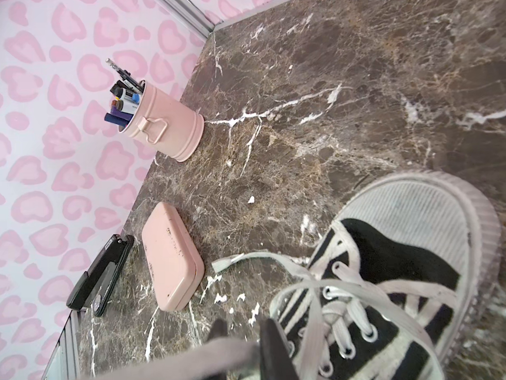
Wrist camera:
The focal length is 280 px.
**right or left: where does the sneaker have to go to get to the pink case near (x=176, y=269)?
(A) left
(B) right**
A

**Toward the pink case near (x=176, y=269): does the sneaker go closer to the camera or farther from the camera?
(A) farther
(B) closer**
A

